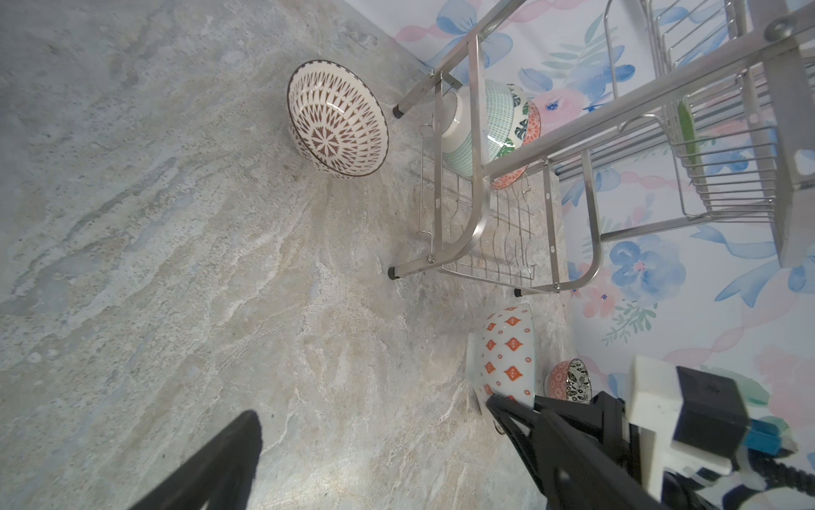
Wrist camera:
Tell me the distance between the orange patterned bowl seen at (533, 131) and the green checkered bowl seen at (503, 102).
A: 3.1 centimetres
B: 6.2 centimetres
B: 6.2 centimetres

